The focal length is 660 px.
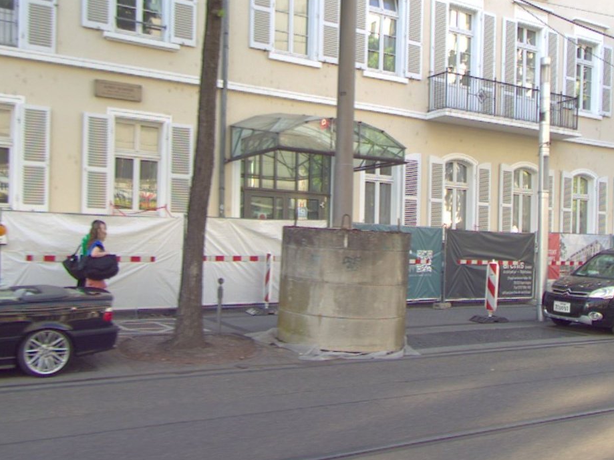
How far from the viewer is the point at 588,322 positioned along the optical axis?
14.2m

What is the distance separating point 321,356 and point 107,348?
3.01m

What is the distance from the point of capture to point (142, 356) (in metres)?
8.94

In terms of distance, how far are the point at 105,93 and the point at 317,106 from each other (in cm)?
508

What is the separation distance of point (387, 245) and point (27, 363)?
5.47 meters

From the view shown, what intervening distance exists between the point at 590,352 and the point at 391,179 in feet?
26.9

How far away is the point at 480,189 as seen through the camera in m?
18.8

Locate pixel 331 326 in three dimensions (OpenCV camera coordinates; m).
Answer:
(0.38, 1.44, 10.16)

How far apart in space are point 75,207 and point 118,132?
179 centimetres

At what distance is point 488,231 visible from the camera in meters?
17.9

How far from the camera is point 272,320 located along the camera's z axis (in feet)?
36.1

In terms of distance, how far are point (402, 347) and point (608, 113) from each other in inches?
600

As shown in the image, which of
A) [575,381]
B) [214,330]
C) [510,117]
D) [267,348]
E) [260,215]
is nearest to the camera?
[575,381]

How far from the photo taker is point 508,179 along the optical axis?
19.4 meters

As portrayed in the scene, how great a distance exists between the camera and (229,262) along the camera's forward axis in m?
13.9

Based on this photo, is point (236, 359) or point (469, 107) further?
point (469, 107)

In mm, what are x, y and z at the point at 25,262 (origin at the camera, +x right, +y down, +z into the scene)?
(-5040, 564, 11634)

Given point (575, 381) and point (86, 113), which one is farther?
point (86, 113)

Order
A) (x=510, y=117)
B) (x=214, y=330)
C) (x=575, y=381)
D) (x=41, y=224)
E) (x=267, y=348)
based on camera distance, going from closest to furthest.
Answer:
(x=575, y=381) → (x=267, y=348) → (x=214, y=330) → (x=41, y=224) → (x=510, y=117)

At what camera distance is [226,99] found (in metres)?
14.7

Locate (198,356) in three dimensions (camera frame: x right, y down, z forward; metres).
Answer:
(-1.50, 1.69, 9.03)

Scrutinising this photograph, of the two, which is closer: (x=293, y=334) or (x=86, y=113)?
(x=293, y=334)

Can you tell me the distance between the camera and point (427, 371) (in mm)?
8169
